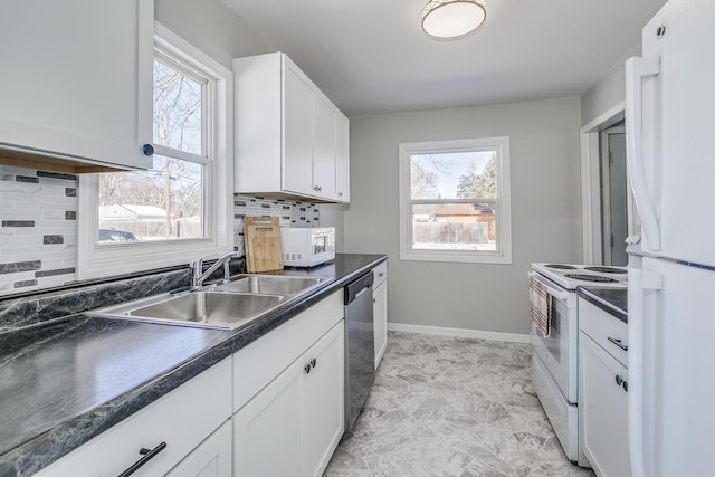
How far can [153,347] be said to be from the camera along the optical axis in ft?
2.61

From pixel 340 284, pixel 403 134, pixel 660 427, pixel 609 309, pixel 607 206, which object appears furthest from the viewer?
pixel 403 134

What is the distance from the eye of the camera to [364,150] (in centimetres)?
380

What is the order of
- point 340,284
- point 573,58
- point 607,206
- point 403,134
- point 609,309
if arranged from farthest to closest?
1. point 403,134
2. point 607,206
3. point 573,58
4. point 340,284
5. point 609,309

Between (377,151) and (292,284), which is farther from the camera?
(377,151)

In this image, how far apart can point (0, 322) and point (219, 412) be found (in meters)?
0.66

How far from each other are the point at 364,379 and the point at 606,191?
269 cm

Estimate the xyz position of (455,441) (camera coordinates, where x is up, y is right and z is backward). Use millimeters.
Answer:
(-1141, 549, -1875)

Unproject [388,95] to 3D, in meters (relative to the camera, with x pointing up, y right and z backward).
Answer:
(1.36, 0.29, -3.18)

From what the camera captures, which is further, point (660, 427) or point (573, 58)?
point (573, 58)

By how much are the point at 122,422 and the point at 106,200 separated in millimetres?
1050

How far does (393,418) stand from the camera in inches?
82.2

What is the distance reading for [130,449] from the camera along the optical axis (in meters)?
0.60

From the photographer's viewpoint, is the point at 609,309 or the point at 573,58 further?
the point at 573,58

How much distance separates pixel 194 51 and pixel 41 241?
111 cm

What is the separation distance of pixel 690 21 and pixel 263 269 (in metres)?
1.97

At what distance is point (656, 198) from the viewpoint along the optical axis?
778mm

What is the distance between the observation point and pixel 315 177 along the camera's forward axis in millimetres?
2291

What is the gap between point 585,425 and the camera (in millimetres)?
1603

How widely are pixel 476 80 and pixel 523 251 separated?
1691mm

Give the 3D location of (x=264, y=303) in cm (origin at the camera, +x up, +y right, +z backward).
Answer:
(-26, -38, -136)

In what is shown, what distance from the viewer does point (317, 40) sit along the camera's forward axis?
223cm

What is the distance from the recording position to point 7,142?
0.72m
